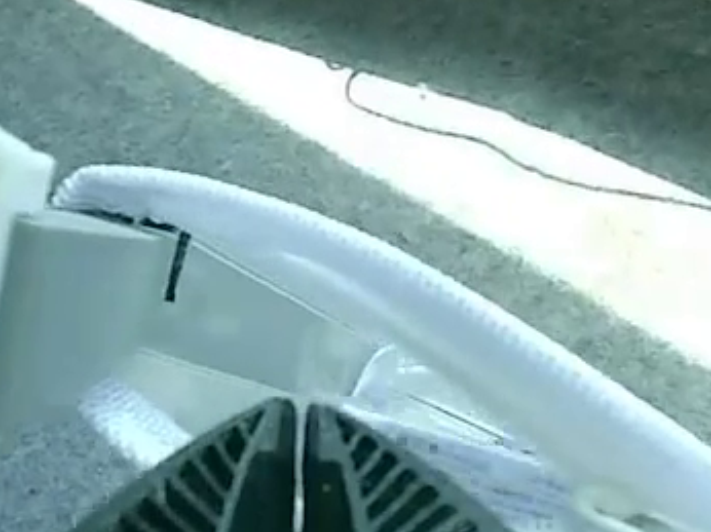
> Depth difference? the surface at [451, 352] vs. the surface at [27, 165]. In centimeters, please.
Around 4.0 centimetres deeper.
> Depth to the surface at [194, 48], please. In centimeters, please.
That's 50.1 centimetres.
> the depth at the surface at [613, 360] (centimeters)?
Around 34.0 centimetres.
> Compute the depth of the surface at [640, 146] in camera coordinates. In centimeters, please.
40.4 centimetres or so.
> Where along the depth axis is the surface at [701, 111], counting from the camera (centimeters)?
Roughly 41.0 centimetres from the viewpoint.
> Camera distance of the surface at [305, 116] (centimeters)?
Roughly 45.2 centimetres from the viewpoint.
